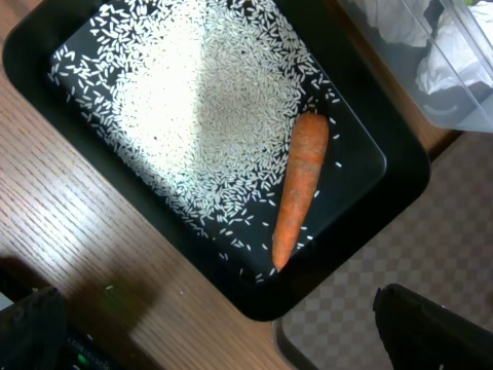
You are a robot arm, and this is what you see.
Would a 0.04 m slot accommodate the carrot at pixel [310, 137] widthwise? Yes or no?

yes

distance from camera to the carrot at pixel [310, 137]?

25 cm

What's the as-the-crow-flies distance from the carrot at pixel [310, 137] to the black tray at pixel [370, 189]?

9 cm

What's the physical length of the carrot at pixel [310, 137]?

13 cm

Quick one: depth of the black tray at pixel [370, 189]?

29 cm

